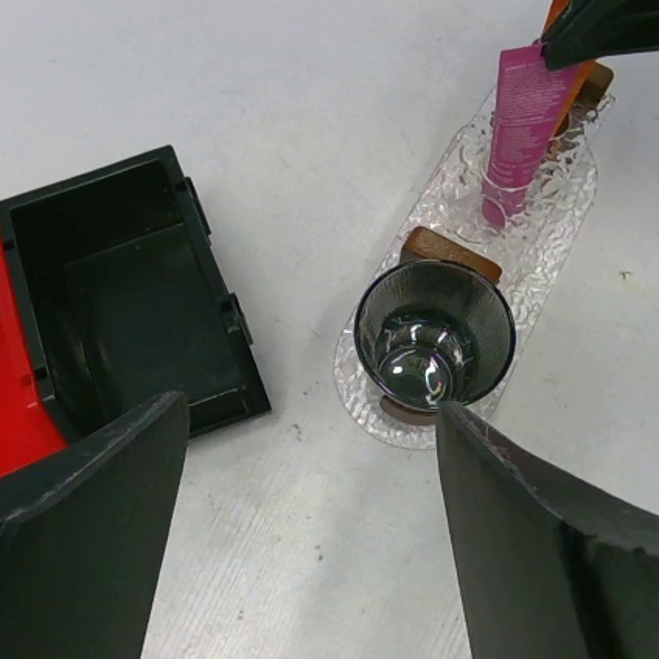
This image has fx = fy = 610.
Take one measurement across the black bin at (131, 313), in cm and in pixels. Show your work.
Actual size ≈ 11.7 cm
Opposite edges: (27, 342), (220, 277)
Size in pixels = √((220 − 27)² + (342 − 277)²) = 204 px
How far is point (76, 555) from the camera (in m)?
0.088
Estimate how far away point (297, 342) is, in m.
0.433
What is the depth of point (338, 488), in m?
0.399
